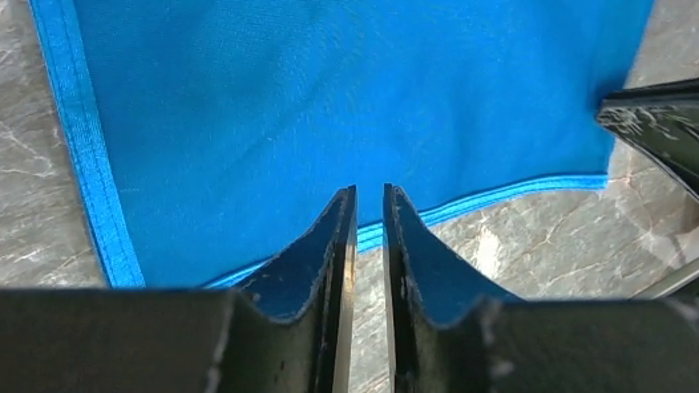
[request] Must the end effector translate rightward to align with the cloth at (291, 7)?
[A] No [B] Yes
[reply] A
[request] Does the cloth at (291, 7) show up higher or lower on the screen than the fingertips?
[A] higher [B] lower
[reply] A
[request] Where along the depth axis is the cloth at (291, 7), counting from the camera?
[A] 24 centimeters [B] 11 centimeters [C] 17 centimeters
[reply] C
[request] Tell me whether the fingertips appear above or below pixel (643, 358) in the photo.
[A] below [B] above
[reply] B
